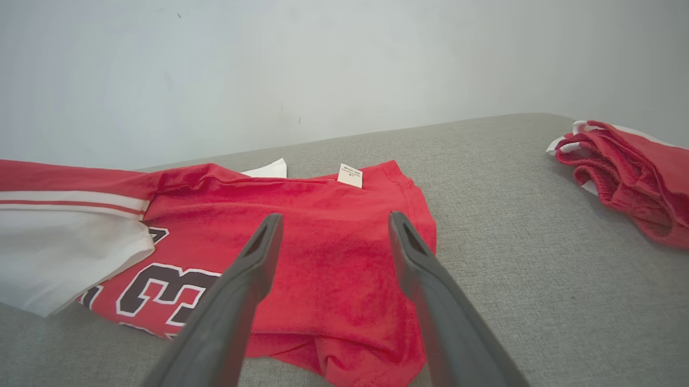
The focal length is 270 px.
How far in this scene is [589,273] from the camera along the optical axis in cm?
18.1

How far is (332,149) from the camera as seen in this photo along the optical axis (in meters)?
0.409

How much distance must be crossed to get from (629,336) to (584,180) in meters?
0.155

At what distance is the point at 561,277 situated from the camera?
181 mm

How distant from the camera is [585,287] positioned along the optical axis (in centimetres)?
17.4

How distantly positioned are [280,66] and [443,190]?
0.475 m

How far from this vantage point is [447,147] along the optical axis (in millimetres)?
353

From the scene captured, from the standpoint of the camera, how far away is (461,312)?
66 millimetres

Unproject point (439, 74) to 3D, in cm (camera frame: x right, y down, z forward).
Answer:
(19.8, -29.1, 55.3)

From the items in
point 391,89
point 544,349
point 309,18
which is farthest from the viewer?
point 391,89

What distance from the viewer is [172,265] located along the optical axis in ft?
0.694

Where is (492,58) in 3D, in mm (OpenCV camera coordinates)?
(299, -315, 529)

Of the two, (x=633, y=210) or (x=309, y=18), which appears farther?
(x=309, y=18)

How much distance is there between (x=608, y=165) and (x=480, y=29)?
0.427 m

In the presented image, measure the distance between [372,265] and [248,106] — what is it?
566mm

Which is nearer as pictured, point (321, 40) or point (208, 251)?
point (208, 251)

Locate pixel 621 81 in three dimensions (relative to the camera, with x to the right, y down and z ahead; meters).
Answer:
(0.593, -0.281, 0.534)

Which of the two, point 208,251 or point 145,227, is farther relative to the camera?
point 145,227

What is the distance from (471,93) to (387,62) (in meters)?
0.196

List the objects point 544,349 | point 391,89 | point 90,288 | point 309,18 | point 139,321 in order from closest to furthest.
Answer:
point 544,349, point 139,321, point 90,288, point 309,18, point 391,89

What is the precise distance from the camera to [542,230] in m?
0.214

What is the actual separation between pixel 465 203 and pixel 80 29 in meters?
0.835

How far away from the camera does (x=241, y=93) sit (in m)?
0.595
